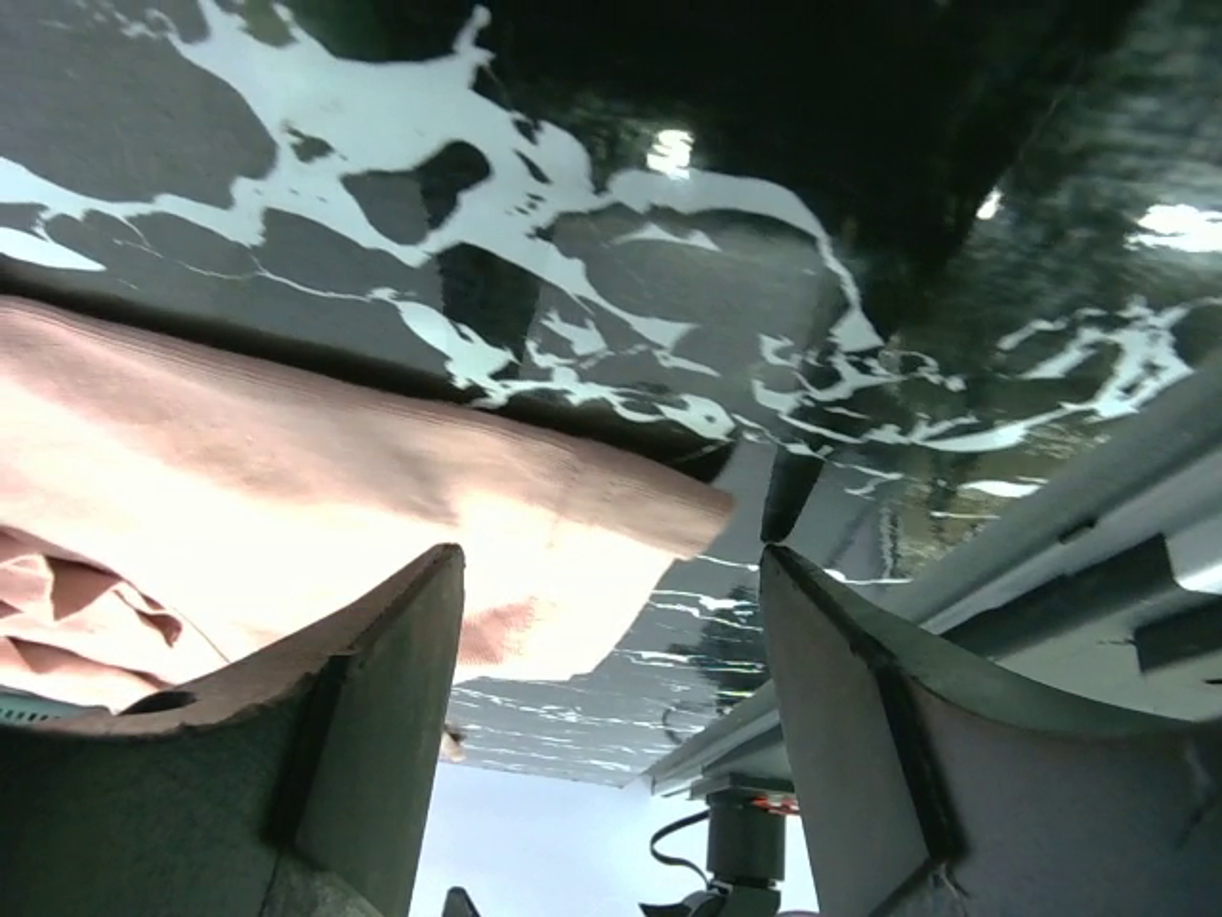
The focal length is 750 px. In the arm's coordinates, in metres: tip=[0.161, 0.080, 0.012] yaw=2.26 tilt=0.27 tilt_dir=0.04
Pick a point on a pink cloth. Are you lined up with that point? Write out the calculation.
Pink cloth: pixel (201, 501)
Spot straight below the gripper: (611, 556)
Gap right in the image ≈ -0.082 m
Gap up in the image ≈ 0.008 m
Image right, in the arm's axes = (cos(yaw), sin(yaw)) = (cos(2.26), sin(2.26)) = (-0.636, 0.772)
Image up, in the arm's axes = (-sin(yaw), cos(yaw)) = (-0.772, -0.636)
Move = gap right × image right + gap up × image up = -0.082 × (-0.636, 0.772) + 0.008 × (-0.772, -0.636) = (0.046, -0.068) m
New position = tip + move = (0.161, 0.080) + (0.046, -0.068) = (0.207, 0.012) m
Distance to move = √(0.046² + (-0.068)²) = 0.082 m
Lined up (within 0.02 m)? 0.082 ≥ 0.02, so no
